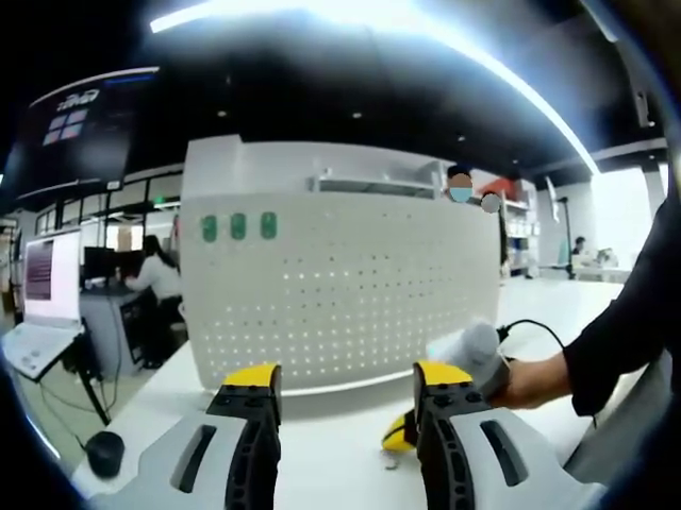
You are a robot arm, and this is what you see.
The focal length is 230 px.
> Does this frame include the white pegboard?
Yes.
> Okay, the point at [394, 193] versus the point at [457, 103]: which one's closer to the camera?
The point at [457, 103].
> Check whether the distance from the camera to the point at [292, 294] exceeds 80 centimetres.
No.
